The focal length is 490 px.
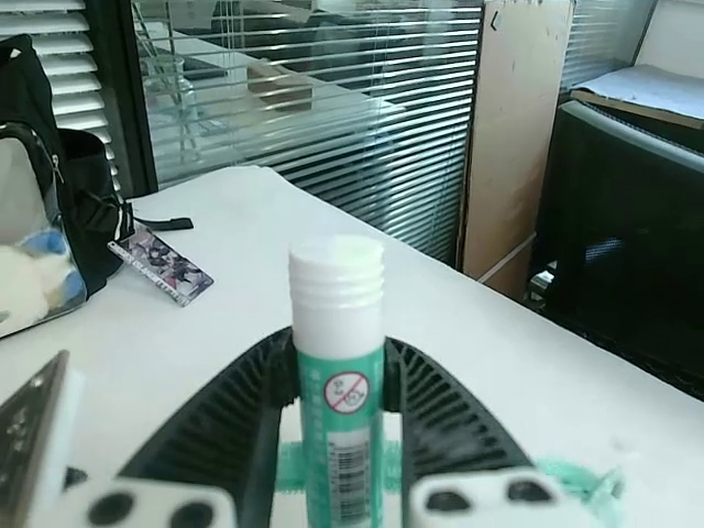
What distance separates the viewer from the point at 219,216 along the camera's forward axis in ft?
2.294

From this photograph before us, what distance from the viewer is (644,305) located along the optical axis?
1.970 ft

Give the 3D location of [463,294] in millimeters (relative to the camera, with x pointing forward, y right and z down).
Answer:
(566, 116, 34)

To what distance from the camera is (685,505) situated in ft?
1.192

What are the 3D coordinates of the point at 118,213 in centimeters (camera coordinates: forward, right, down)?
(52.9, -25.9, -5.3)

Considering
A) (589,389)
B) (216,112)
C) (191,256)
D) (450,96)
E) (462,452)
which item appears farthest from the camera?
(450,96)

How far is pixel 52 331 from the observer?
0.477 m

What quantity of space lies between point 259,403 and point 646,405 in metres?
0.448

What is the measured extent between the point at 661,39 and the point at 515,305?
1903 mm

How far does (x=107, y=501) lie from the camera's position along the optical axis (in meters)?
0.072

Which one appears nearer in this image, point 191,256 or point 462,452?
point 462,452

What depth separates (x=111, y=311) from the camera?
0.508m

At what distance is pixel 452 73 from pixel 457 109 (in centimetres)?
10.1

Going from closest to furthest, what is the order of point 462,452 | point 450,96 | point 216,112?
point 462,452 → point 216,112 → point 450,96

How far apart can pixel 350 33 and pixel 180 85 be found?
361 millimetres

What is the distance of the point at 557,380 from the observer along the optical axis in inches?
18.26

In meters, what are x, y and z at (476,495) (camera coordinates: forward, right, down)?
(0.076, 0.017, 0.035)

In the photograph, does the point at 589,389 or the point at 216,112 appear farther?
the point at 216,112

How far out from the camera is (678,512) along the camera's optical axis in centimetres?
35.9

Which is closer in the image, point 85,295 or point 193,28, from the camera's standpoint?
point 85,295

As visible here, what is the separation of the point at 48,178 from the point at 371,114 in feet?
2.435

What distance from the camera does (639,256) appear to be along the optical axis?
56.8 cm

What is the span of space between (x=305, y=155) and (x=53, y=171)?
57.6cm
